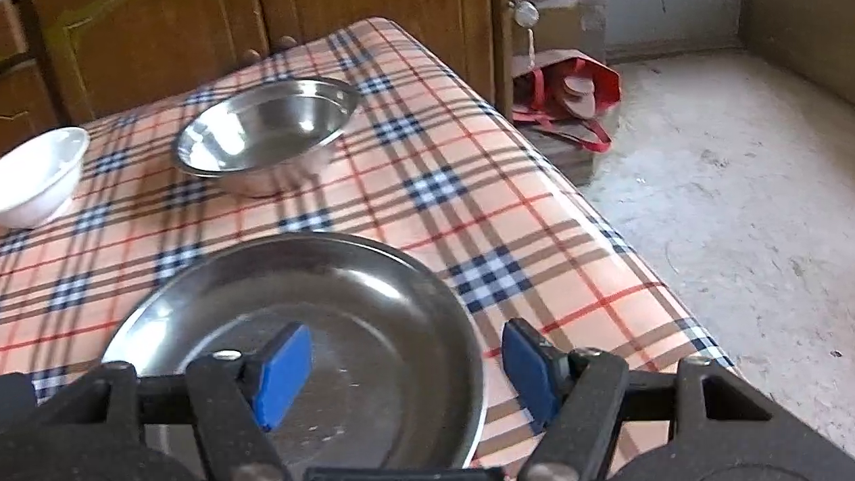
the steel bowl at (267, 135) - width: 15 centimetres
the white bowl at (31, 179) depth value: 44 centimetres
